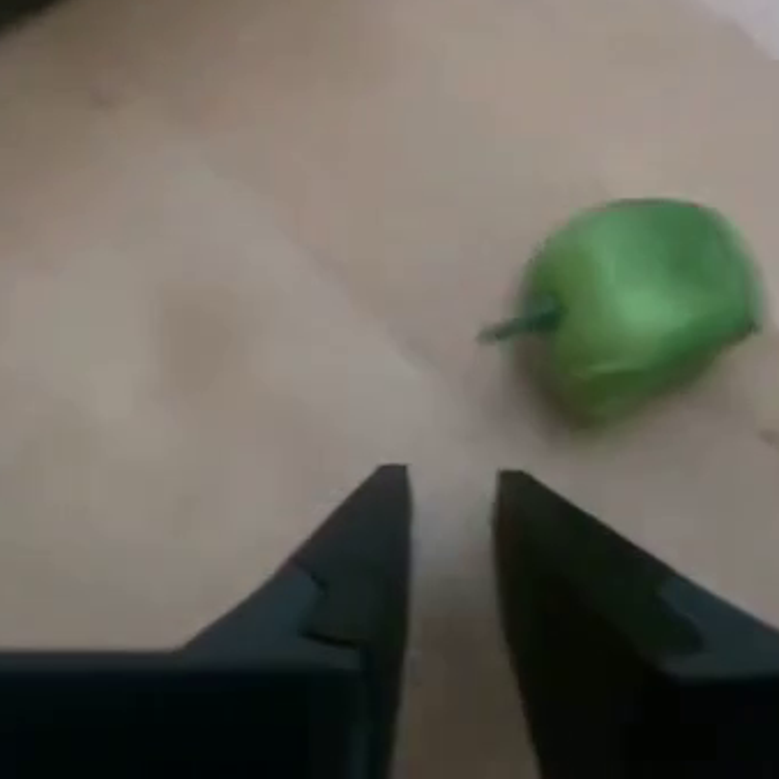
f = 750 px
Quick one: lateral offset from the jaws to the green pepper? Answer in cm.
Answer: 2.3 cm right
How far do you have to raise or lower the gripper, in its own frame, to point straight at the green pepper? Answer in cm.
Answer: 2.9 cm up
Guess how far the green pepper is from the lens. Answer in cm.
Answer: approx. 9.9 cm
